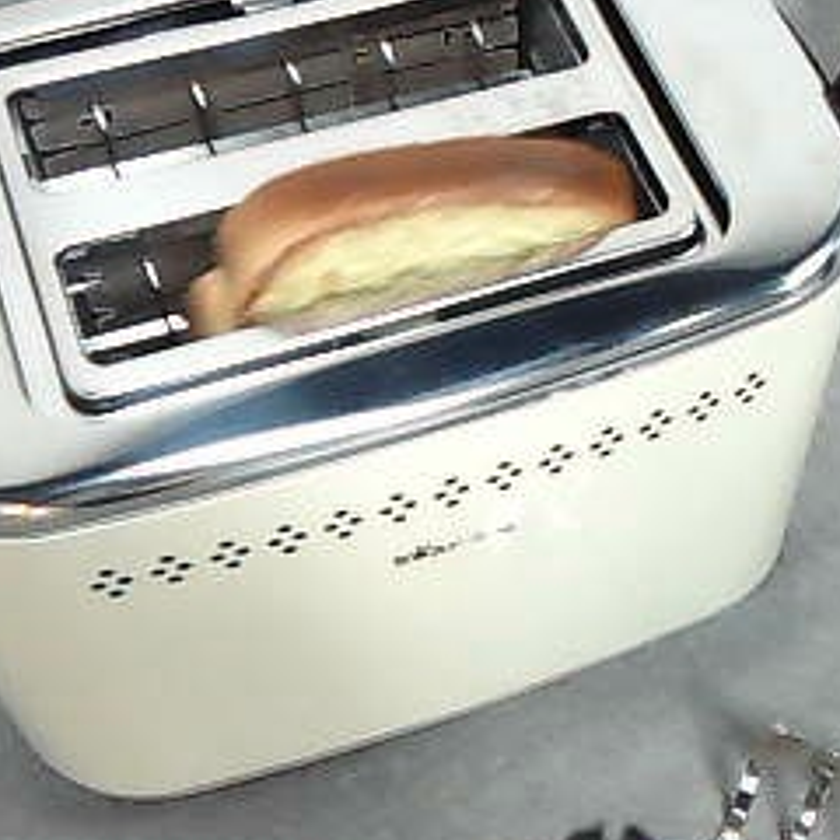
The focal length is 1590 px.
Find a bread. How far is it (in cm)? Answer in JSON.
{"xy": [390, 225], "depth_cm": 34.5}
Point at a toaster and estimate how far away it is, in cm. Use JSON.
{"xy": [243, 554], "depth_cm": 36.0}
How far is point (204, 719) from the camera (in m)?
0.425
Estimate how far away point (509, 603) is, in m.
0.430
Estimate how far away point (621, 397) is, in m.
0.367
